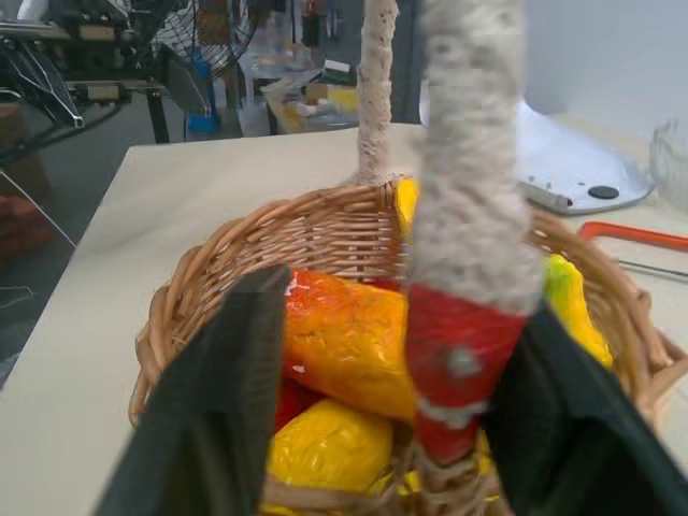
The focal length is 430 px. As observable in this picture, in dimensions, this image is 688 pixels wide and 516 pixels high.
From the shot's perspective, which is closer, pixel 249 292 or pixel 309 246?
pixel 249 292

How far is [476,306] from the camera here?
0.062 meters

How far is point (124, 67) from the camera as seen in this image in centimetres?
24.7

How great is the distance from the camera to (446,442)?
7.1 centimetres

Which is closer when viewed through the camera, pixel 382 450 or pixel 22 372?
pixel 382 450

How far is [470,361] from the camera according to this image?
0.063 metres

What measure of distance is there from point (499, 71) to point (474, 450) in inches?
2.51

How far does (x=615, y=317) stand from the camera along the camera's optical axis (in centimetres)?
19.1

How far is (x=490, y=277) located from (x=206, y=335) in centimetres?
4.6

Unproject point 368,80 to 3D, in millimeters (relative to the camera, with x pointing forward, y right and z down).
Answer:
(217, 15, -91)

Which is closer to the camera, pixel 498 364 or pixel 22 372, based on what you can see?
pixel 498 364

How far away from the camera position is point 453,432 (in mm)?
70

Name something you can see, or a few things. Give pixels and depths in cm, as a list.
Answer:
- handle (463, 345): 6.2 cm

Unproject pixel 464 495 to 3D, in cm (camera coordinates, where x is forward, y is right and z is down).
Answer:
(8.1, 2.4, 4.6)

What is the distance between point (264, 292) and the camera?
0.080 metres

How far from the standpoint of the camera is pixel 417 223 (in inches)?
2.66

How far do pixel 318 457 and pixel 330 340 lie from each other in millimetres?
46

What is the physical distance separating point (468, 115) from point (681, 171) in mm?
522
